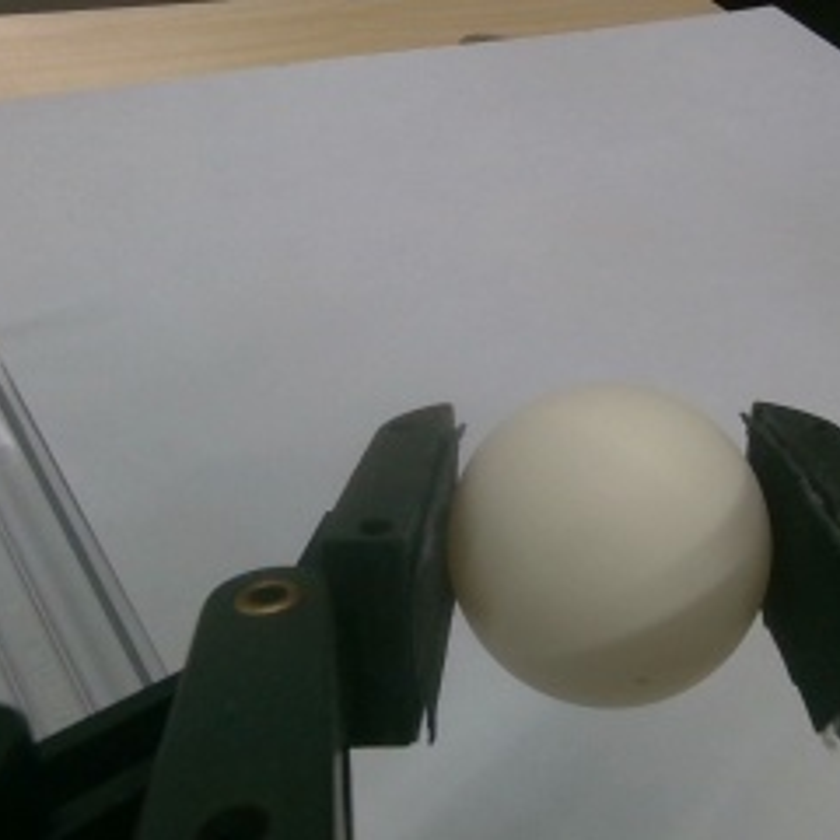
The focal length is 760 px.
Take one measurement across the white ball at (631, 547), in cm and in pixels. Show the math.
Real span ≈ 3.5 cm
Edge pixels: (449, 547), (771, 547)
Span in pixels = 771 - 449 = 322 px
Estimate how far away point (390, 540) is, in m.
0.072
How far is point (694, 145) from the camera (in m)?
0.401
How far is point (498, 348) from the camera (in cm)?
27.0
